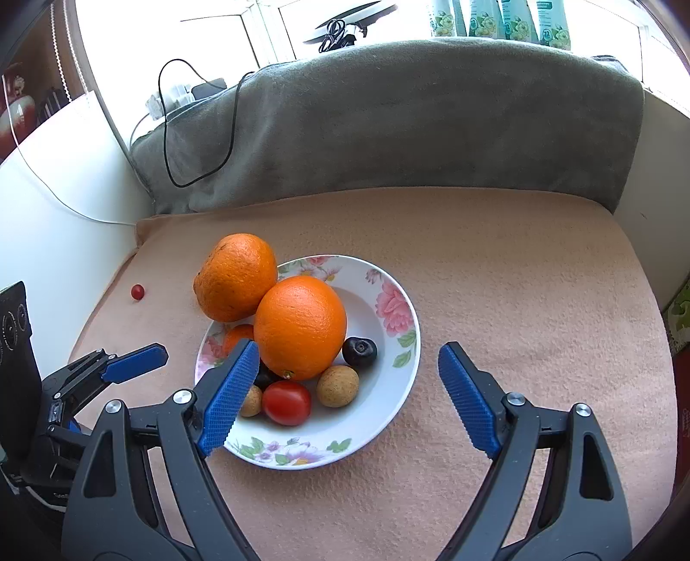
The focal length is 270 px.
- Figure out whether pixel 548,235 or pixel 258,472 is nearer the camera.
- Pixel 258,472 sits closer.
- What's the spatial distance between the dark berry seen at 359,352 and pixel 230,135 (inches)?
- ~12.4 inches
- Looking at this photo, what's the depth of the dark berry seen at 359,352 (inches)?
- That's 6.8 inches.
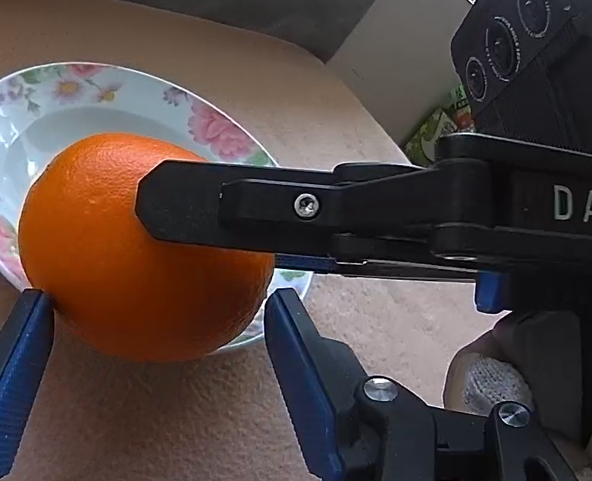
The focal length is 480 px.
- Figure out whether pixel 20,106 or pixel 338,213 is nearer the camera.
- Pixel 338,213 sits closer.
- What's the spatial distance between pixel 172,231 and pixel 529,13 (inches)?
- ~4.9 inches
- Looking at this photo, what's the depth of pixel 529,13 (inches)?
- That's 4.9 inches.
